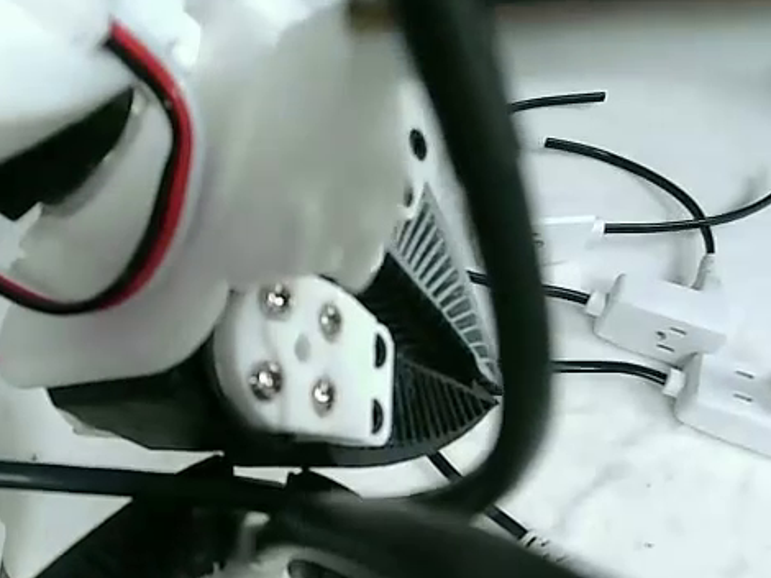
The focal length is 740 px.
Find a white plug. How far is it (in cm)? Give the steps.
Pixel: (743, 404)
Opposite edges: (727, 441), (749, 365)
Apparent size = √((749 − 727)² + (441 − 365)²) = 79 px
Actual size ≈ 3.2 cm
Distance = focal length × actual size / apparent size = 740 × 3.2 / 79 = 30.0 cm
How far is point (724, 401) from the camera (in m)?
0.29
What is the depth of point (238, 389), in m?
0.10
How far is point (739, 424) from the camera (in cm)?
29.3
